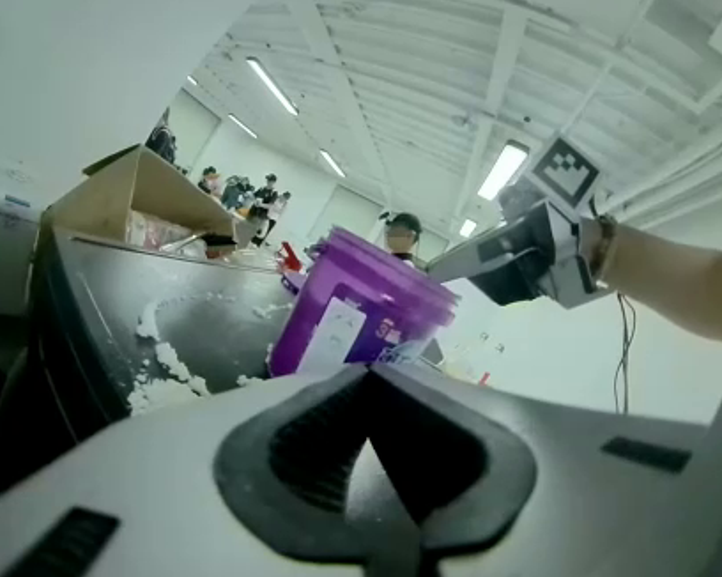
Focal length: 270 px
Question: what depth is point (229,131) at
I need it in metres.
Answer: 3.81 m

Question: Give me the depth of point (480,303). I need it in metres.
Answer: 4.34 m

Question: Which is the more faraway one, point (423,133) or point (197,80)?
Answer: Point (197,80)

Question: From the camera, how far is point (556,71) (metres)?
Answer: 1.10 m

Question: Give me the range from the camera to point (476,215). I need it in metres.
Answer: 3.70 m

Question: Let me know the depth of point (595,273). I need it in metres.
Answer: 0.22 m

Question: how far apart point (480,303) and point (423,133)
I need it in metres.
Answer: 2.92 m

